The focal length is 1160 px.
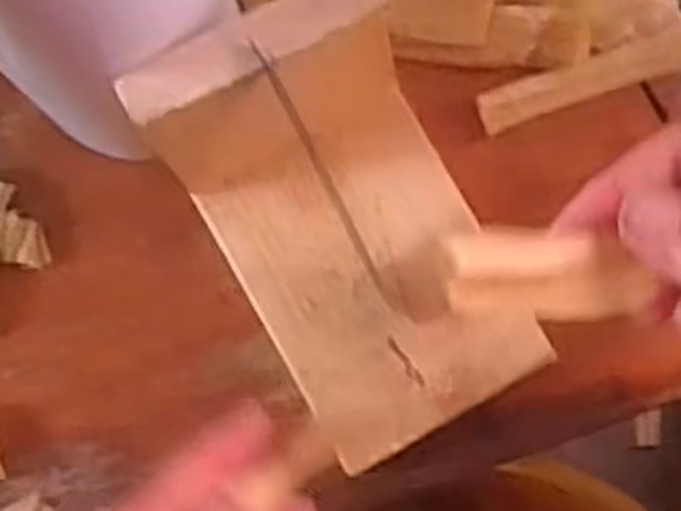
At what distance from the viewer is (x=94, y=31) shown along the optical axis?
0.307 metres

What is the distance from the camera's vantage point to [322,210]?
379 millimetres

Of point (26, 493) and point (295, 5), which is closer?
point (295, 5)

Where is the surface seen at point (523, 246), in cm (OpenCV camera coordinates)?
(4.5, -0.2, 28.5)

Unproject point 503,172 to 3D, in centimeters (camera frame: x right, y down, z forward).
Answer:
(5.5, -2.8, 38.8)

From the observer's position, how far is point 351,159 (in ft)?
1.241

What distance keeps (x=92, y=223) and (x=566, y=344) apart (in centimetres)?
16.4

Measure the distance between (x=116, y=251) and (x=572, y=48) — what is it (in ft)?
0.552

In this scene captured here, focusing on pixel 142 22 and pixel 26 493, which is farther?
pixel 26 493

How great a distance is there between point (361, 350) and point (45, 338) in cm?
11.0

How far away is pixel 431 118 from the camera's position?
1.302 feet

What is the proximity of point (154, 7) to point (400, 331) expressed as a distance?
0.123 m

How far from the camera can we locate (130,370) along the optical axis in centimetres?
39.0

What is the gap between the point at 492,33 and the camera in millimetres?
390

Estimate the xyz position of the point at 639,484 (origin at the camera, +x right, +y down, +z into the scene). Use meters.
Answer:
(0.210, 0.161, 0.797)

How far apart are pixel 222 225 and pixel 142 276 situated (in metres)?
0.036

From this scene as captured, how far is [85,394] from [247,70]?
0.430 ft

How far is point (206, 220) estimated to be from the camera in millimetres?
381

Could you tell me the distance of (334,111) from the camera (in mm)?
378

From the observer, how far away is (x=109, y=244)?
0.400 metres
